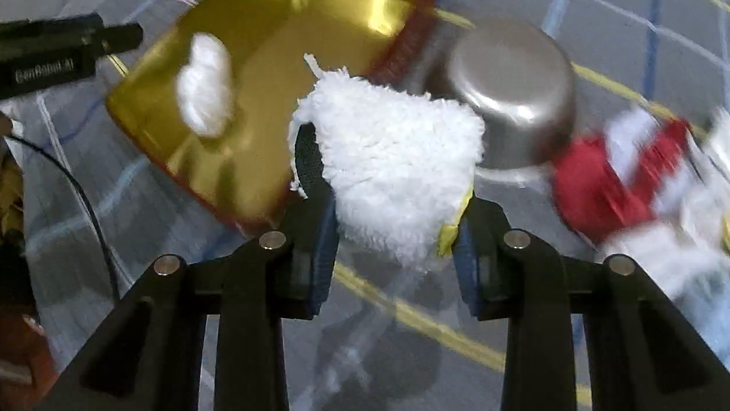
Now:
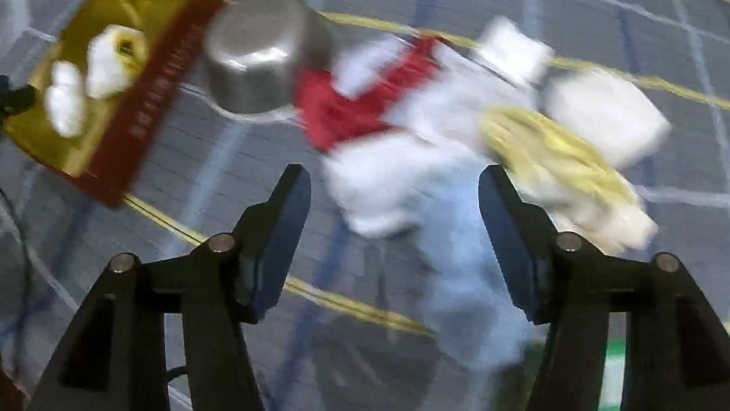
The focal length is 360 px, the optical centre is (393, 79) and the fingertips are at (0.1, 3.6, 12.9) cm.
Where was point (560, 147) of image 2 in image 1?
out of view
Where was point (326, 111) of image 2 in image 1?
[599, 190]
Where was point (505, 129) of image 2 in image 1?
out of view
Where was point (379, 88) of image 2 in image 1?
[646, 173]
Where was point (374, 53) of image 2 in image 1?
[633, 128]
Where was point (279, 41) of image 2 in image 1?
[546, 93]
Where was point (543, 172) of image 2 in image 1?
out of view
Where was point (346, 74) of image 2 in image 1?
[616, 150]
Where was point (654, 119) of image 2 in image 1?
out of view
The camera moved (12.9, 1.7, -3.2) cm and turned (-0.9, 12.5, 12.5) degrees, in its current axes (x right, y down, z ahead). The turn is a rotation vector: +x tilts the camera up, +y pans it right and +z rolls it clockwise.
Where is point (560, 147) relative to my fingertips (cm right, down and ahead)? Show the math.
Same point in image 1: out of view, so can't triangulate
Depth by eye ≈ 15.6 cm
Right of the camera ≈ 7.9 cm
Down from the camera ≈ 3.2 cm
From the fingertips = (right, down, depth) − fingertips = (7.9, 3.2, 15.6) − (0.1, 3.6, 12.9) = (7.8, -0.4, 2.7) cm
Between the fingers? no
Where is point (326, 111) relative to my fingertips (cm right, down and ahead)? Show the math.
Same point in image 1: (599, 190)
Lens distortion: too large to triangulate
Depth by eye ≈ 21.4 cm
Right of the camera = (x − centre x) × depth ÷ focal length = (326 − 393) × 21.4 ÷ 360 = -4.0 cm
Down from the camera = (y − centre y) × depth ÷ focal length = (111 − 79) × 21.4 ÷ 360 = 1.9 cm
From the fingertips = (right, down, depth) − fingertips = (-4.0, 1.9, 21.4) − (0.1, 3.6, 12.9) = (-4.1, -1.7, 8.5) cm
Between the fingers? no
